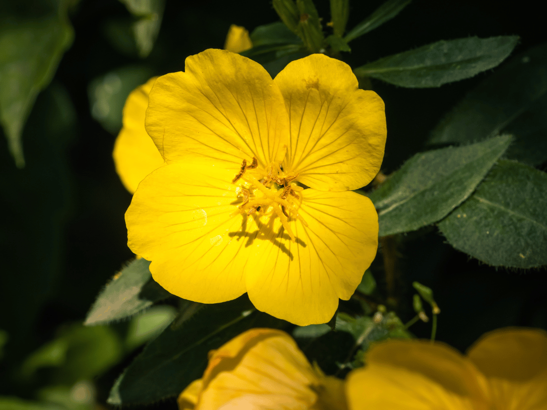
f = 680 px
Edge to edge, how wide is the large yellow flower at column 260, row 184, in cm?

Around 4.4cm, I'd say.

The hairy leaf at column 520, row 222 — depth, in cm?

The hairy leaf at column 520, row 222 sits about 12.8cm away.

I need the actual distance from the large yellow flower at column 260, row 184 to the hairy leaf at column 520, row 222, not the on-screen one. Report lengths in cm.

Roughly 5.0cm in a straight line.

